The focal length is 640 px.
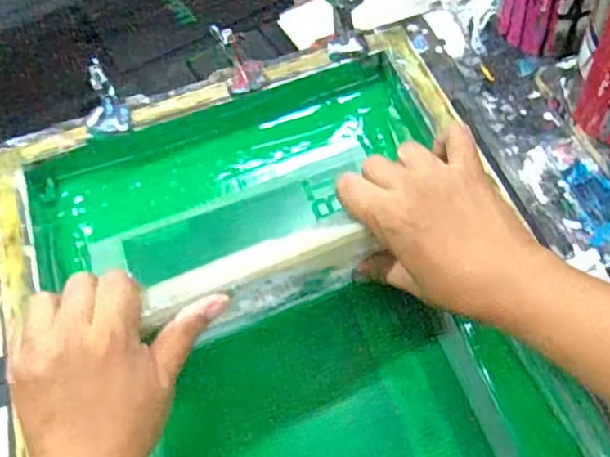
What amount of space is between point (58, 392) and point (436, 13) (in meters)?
0.539

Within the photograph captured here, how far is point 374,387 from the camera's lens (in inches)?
18.84

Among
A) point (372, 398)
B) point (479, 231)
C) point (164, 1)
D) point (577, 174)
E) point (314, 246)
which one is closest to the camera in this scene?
point (479, 231)

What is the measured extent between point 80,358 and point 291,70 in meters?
0.346

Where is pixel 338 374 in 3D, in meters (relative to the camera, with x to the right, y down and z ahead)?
(0.026, 0.112, 0.490)

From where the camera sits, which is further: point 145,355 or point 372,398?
point 372,398

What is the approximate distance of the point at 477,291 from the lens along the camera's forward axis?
386 millimetres

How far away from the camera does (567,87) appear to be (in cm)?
59.0

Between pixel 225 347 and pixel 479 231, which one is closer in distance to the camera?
pixel 479 231

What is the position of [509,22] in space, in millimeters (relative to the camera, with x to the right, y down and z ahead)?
(208, -210, 637)

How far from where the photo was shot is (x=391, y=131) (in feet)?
1.989

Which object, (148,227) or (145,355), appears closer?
(145,355)

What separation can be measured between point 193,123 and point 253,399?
0.255 metres

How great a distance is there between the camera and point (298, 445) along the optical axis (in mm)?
470

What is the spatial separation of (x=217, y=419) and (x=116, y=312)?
140mm

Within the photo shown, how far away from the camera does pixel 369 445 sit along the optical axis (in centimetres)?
46.1

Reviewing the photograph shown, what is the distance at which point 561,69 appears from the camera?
60.6 cm

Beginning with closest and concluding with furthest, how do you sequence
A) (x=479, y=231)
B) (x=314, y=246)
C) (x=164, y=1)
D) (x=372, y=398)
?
(x=479, y=231), (x=314, y=246), (x=372, y=398), (x=164, y=1)

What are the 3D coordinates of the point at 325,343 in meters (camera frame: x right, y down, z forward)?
(0.017, 0.091, 0.502)

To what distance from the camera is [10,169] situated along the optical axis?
1.915 ft

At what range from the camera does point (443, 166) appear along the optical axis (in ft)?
1.352

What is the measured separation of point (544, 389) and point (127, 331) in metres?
0.294

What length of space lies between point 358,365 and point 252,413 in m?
0.088
